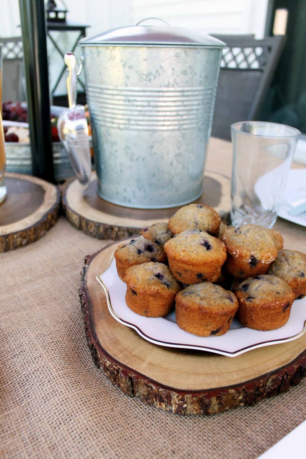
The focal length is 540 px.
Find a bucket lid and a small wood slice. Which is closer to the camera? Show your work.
Bucket lid: at (153, 37), depth ≈ 64.2 cm
Small wood slice: at (129, 217), depth ≈ 73.3 cm
Depths: 64.2 < 73.3
Answer: bucket lid
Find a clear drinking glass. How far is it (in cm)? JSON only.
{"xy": [260, 170], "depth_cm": 66.3}
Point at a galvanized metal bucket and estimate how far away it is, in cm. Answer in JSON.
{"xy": [150, 112], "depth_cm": 69.0}
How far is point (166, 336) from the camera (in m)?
0.498
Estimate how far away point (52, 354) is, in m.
0.531
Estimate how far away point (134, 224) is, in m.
0.712
